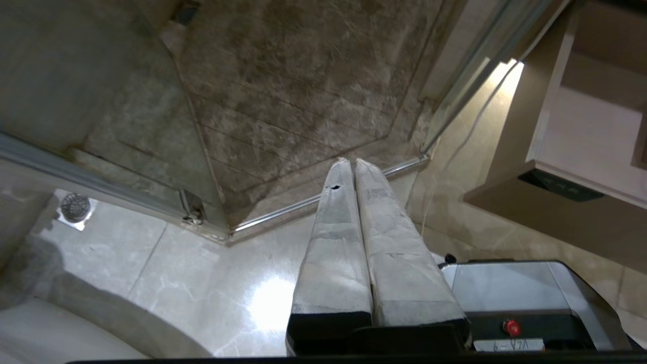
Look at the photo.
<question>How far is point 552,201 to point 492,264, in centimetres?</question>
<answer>Estimated: 16.9 centimetres.</answer>
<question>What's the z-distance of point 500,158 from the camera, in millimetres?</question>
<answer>The camera is 630 millimetres from point 500,158.</answer>
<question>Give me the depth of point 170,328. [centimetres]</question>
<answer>Somewhere near 82.2 centimetres.</answer>
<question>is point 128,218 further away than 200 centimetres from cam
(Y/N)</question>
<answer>N.</answer>
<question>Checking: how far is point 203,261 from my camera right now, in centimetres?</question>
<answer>I'd say 86.0 centimetres.</answer>
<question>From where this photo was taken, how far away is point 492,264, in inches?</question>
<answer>Its depth is about 24.6 inches.</answer>
